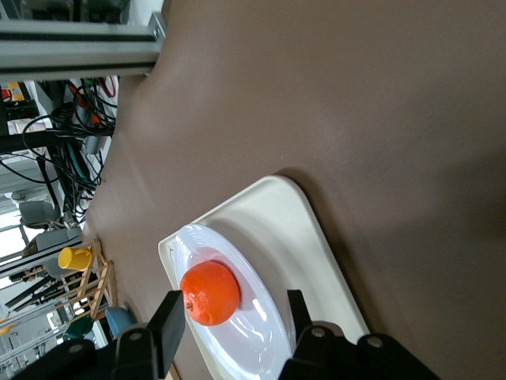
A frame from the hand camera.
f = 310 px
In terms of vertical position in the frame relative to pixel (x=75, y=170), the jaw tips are further down.
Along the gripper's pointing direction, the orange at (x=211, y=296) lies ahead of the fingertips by 13.2 centimetres.
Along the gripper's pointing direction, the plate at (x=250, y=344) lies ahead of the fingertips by 15.6 centimetres.
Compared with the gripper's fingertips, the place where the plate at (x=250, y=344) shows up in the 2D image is lower.
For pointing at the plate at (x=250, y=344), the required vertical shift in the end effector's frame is down.
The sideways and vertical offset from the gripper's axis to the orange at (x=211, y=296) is 3.1 centimetres to the left and 6.0 centimetres down.
